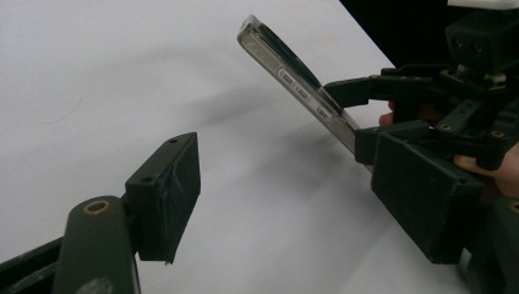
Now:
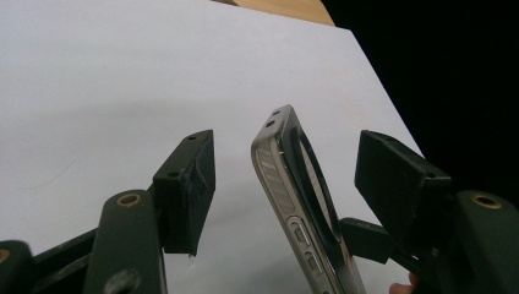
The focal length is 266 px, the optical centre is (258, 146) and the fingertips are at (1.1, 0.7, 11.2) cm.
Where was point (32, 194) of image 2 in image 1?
[54, 127]
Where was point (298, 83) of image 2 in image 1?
[269, 18]
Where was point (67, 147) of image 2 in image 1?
[74, 88]
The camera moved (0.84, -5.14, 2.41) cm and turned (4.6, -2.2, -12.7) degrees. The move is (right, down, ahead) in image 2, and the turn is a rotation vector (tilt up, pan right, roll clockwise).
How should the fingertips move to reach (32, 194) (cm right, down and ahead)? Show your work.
Same point in image 1: (54, 127)
Lens distortion: small
With the camera's turn undone = (54, 127) rotated by (-4.6, 2.2, 12.7) degrees = (78, 107)
Disparity in y = 107 - 194 = -87 px
Pixels from centre = 107 - 146 = -39 px
Depth = (focal length * move down - pixels from centre * move ahead) / disparity = (266 * (-5.14) - (-39) * 2.41) / (-87) = (-1367.24 - (-93.99)) / (-87) = -1273.25 / (-87) = 14.6 cm
Right of the camera = (x - centre x) * depth / focal length = (32 - 258) * 14.6 / 266 = -12.4 cm
Down from the camera = (y - centre y) * depth / focal length = (194 - 146) * 14.6 / 266 = 2.6 cm
Offset = (right, down, depth) - fingertips = (-12.4, 2.6, 14.6) - (1.1, 0.7, 11.2) = (-13.5, 1.9, 3.4) cm
Between the fingers? no
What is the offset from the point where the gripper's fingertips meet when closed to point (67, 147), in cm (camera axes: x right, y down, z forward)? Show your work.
Same point in image 1: (74, 88)
Lens distortion: small
With the camera's turn undone = (74, 88) rotated by (-4.6, 2.2, 12.7) degrees = (106, 75)
Disparity in y = 75 - 147 = -72 px
Pixels from centre = 75 - 146 = -71 px
Depth = (focal length * move down - pixels from centre * move ahead) / disparity = (266 * (-5.14) - (-71) * 2.41) / (-72) = (-1367.24 - (-171.11)) / (-72) = -1196.13 / (-72) = 16.6 cm
Right of the camera = (x - centre x) * depth / focal length = (67 - 258) * 16.6 / 266 = -11.9 cm
Down from the camera = (y - centre y) * depth / focal length = (147 - 146) * 16.6 / 266 = 0.1 cm
Offset = (right, down, depth) - fingertips = (-11.9, 0.1, 16.6) - (1.1, 0.7, 11.2) = (-13.0, -0.6, 5.4) cm
Between the fingers? no
